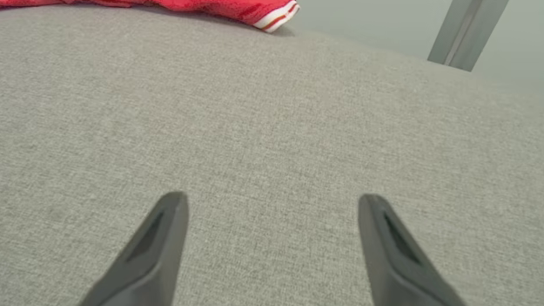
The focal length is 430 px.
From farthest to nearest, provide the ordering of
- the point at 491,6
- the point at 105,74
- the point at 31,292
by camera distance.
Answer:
the point at 491,6
the point at 105,74
the point at 31,292

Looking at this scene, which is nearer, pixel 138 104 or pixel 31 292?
pixel 31 292

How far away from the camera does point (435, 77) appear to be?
40.6 cm

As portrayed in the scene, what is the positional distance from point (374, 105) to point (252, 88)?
0.305 ft

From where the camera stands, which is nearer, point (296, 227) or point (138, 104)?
point (296, 227)

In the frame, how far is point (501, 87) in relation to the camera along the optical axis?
1.398ft

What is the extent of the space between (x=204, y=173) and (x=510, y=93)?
1.061 feet

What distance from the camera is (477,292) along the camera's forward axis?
204 mm

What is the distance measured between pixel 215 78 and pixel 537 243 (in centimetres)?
23.1

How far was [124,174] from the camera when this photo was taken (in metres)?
0.224

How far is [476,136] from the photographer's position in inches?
12.45

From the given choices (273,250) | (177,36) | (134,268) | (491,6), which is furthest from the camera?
(491,6)

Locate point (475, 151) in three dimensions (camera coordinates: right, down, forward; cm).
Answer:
(14.1, -0.1, 29.9)

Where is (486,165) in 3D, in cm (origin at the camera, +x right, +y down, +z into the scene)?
(14.3, 0.8, 28.7)

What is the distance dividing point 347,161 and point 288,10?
0.209 meters

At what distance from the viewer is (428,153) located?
28.6cm

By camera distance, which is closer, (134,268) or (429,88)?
(134,268)

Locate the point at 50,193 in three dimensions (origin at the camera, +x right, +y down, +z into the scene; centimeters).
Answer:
(-11.0, 2.0, 20.7)

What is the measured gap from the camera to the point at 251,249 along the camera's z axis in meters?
0.201

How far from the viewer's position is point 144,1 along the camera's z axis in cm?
41.5

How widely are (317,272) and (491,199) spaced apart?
5.16 inches

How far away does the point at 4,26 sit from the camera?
0.352 meters

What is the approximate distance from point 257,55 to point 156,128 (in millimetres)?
137
